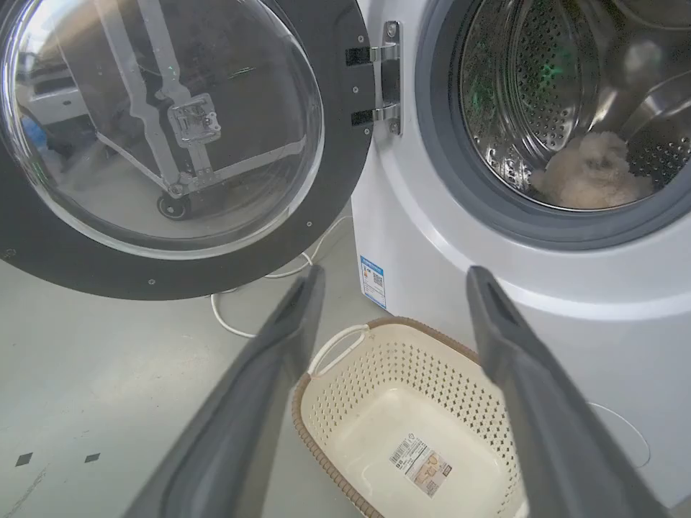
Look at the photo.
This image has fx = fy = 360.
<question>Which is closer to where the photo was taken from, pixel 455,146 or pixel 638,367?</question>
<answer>pixel 638,367</answer>
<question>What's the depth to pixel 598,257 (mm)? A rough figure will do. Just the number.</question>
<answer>352</answer>
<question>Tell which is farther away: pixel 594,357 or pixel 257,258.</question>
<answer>pixel 257,258</answer>
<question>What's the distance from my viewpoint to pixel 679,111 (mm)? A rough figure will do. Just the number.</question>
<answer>483</answer>
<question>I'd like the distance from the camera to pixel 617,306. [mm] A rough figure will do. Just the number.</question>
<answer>351</answer>
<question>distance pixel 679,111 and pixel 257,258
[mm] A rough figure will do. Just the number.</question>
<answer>689</answer>
